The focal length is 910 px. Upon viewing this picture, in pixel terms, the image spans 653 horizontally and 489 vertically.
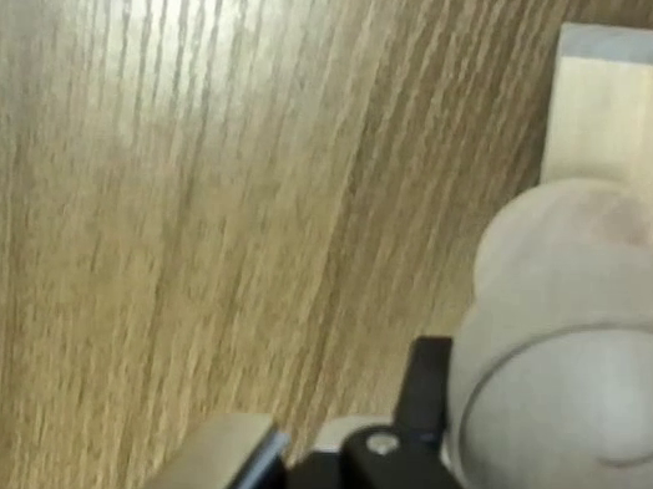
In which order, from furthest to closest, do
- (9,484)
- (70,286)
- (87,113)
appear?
(9,484) → (70,286) → (87,113)

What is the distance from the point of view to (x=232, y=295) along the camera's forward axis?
9.72 inches

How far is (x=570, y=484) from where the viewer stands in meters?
0.121

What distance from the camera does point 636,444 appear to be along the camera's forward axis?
11.9 cm

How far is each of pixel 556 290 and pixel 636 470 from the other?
2.9 cm

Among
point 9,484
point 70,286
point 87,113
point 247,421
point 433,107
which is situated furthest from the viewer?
point 9,484

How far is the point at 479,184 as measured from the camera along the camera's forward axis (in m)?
0.216

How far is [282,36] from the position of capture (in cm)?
21.2

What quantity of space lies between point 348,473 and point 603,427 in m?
0.035

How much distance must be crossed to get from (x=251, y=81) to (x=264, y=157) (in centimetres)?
1.9

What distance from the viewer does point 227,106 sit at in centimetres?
22.3

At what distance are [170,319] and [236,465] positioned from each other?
14.2cm

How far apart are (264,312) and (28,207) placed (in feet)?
0.219

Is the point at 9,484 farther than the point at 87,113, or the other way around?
the point at 9,484

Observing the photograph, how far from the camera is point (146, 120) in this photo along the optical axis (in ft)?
0.753

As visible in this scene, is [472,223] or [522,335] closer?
[522,335]

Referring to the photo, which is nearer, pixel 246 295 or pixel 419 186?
pixel 419 186

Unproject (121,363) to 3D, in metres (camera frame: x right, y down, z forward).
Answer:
(-0.057, 0.034, 0.266)

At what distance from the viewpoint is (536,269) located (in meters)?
0.141

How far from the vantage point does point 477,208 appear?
219 millimetres

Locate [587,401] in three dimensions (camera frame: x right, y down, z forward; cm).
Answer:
(3.6, 2.2, 12.1)

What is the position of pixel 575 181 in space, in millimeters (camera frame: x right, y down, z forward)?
(48, -12, 175)
